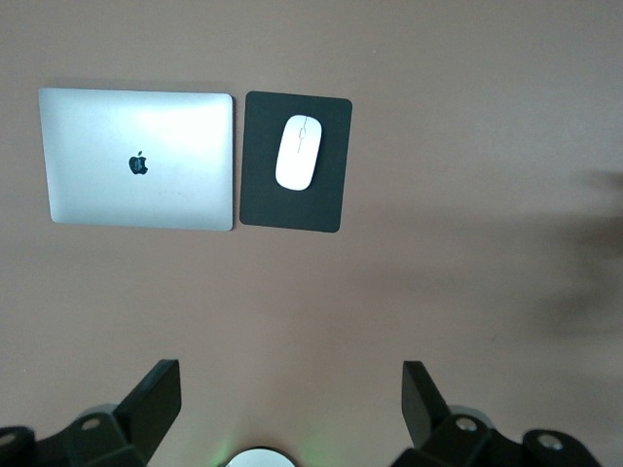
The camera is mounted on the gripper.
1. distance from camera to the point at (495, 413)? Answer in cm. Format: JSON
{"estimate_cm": 67.4}
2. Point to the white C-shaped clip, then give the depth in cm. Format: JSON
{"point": null, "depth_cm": null}
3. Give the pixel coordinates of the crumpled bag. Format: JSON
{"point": null}
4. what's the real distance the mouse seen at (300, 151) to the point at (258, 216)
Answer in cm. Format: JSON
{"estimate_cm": 12.6}
